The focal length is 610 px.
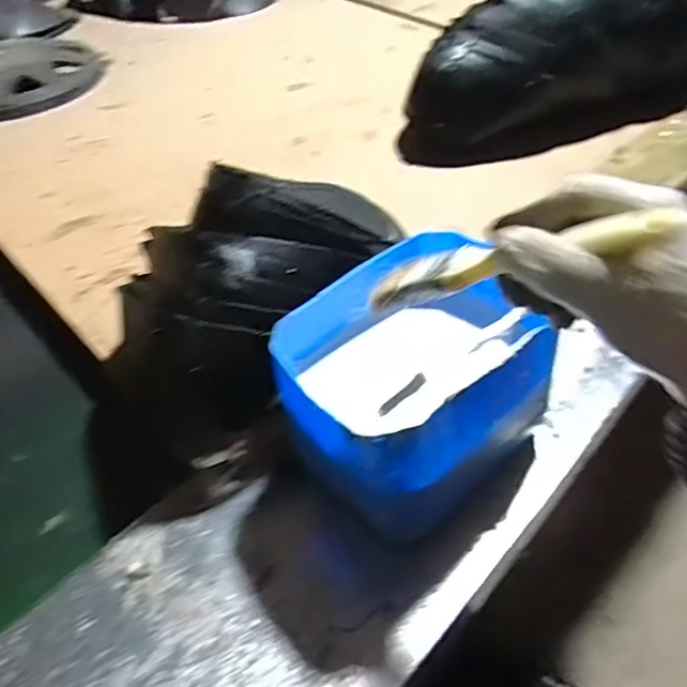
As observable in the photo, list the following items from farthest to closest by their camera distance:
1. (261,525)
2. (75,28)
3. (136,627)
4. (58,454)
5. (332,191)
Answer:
(75,28) → (332,191) → (58,454) → (261,525) → (136,627)

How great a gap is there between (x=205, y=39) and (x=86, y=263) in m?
0.598

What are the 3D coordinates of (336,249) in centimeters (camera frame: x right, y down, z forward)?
(-0.5, -7.5, 48.6)

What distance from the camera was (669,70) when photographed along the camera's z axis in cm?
76.7

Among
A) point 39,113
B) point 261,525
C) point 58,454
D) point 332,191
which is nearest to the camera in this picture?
point 261,525

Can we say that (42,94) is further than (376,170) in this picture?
Yes

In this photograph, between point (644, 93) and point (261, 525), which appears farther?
point (644, 93)

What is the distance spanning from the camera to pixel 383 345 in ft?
1.512

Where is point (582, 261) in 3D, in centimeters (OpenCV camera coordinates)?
(10.4, -3.5, 25.9)

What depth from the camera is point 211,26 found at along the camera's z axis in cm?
109.8

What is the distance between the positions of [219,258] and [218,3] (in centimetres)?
92.2

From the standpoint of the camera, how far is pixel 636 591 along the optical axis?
107.1cm

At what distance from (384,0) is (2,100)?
2.479 feet

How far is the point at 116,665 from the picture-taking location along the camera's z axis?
0.388m

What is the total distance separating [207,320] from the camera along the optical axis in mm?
429

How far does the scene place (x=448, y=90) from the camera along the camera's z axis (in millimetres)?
711

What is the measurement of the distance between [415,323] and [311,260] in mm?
96

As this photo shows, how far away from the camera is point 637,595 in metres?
1.070

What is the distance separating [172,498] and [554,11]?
686mm

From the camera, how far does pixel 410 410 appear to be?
352 mm

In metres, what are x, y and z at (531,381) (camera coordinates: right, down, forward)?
(0.128, 0.026, 0.410)

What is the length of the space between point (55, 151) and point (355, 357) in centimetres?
58.4

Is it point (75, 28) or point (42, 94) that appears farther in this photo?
point (75, 28)
